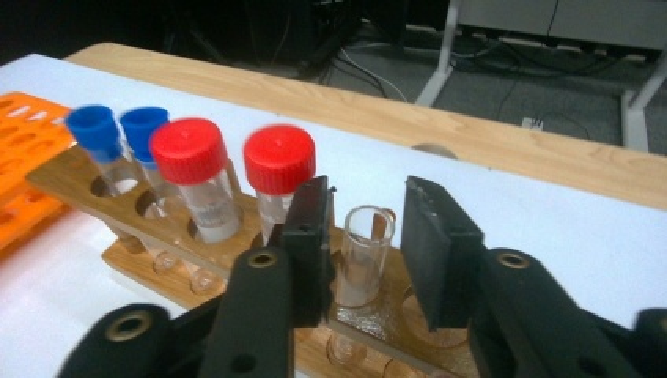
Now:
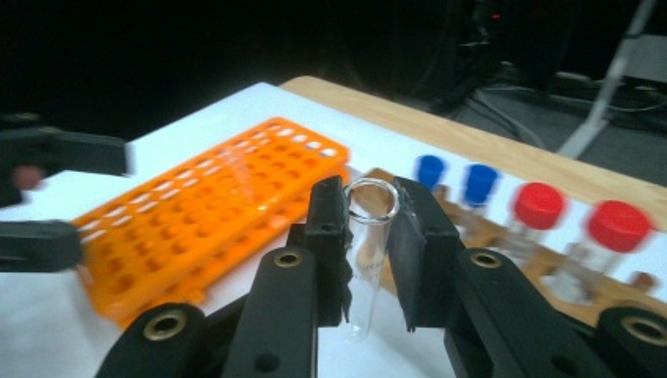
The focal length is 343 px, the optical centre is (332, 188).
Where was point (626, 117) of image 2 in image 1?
[467, 62]
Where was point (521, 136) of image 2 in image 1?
[385, 90]
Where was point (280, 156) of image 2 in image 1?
[3, 144]
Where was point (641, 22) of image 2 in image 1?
out of view
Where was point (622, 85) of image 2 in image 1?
[458, 34]
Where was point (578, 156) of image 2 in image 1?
[433, 103]
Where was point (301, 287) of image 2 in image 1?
on the gripper
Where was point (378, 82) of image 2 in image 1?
[236, 50]
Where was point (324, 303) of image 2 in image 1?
on the gripper
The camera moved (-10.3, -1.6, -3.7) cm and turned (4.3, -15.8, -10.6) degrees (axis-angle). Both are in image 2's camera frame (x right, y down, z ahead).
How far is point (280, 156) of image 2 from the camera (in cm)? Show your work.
Same point in image 1: (3, 144)
Lens distortion: small
Corrected for the turn = (3, 144) rotated by (-4.3, 15.8, 10.6) degrees = (160, 135)
Parallax in x = 160 − 280 = -120 px
Pixels from centre = 160 − 332 = -172 px
Depth = (focal length × move right − pixels from centre × move ahead) ÷ parallax = (343 × (-10.3) − (-172) × (-3.7)) ÷ (-120) = (-3532.9 − 636.4) ÷ (-120) = -4169.3 ÷ (-120) = 34.7 cm
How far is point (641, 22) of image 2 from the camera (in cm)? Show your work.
Same point in image 1: out of view, so can't triangulate
Depth ≈ 117.3 cm
